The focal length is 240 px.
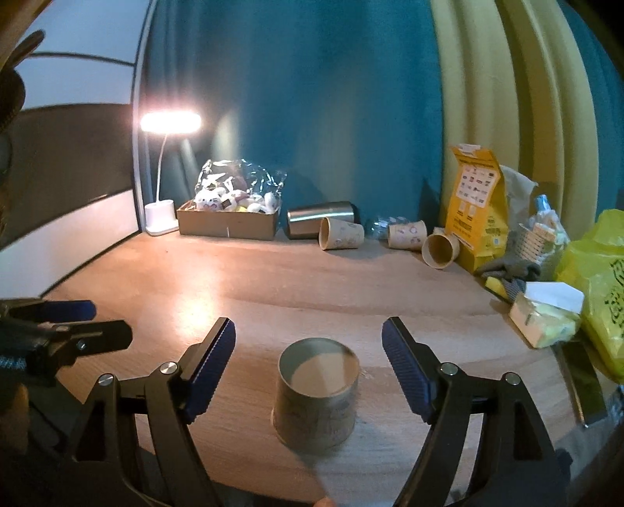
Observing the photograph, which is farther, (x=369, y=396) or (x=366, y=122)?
(x=366, y=122)

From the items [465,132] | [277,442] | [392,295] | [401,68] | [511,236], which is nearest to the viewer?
[277,442]

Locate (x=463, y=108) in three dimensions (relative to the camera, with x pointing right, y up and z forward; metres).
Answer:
(0.399, 0.386, 0.442)

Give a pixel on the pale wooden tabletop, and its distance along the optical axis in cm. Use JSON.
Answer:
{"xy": [273, 281], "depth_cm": 38.2}

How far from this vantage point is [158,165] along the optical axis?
0.528m

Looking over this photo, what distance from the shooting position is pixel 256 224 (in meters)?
0.526

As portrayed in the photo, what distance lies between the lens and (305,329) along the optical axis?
0.283 meters

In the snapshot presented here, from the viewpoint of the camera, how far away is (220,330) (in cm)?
10.1

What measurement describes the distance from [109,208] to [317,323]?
0.543 metres

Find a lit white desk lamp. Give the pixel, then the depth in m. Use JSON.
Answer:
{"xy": [160, 218], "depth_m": 0.544}

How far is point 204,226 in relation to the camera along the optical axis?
20.80 inches

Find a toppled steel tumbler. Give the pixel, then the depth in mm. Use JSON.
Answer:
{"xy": [315, 222], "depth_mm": 531}

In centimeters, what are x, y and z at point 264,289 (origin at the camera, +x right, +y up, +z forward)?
(-6.8, -5.0, 35.9)

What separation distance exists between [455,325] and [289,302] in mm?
241

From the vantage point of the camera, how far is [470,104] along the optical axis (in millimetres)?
426

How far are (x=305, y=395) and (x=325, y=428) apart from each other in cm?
4.2

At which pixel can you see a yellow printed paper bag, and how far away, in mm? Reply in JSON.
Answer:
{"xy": [480, 211], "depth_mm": 379}

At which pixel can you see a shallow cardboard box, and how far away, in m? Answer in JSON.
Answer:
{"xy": [230, 224], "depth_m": 0.526}

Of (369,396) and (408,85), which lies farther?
(408,85)

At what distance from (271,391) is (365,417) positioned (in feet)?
0.295

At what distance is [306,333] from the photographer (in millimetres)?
277

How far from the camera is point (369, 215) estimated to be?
606 millimetres

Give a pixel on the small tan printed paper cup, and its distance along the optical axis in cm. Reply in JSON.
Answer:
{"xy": [317, 394], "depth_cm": 12.4}
